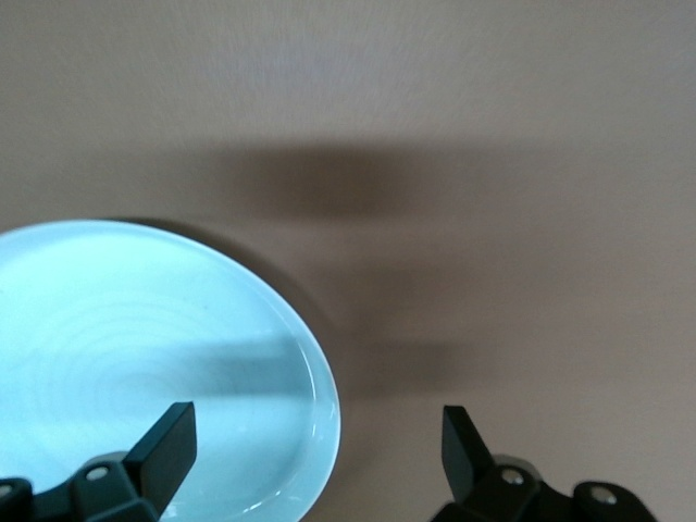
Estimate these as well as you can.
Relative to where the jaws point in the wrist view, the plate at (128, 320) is 32 mm up.
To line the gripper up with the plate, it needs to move 87 mm to the left.
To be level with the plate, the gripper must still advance 25 mm.
